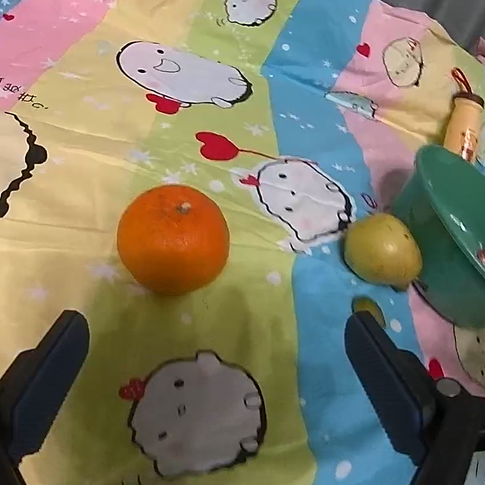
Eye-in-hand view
> Would the round orange mandarin at <173, 238> have to move rightward in the image to sit directly above or below the yellow-green pear?
Yes.
> To push the yellow-green pear away from the round orange mandarin at <173, 238>, should I put my hand on the left or right side of the yellow-green pear, as seen from the camera?
Left.
> If the robot shifts sideways to the camera's left, does it go toward or away from the green plastic bowl at <477, 241>?
Away from.
> A card covers exactly one half of the image, right or left. Which half must it be if the green plastic bowl at <477, 241> is showing?
Left.
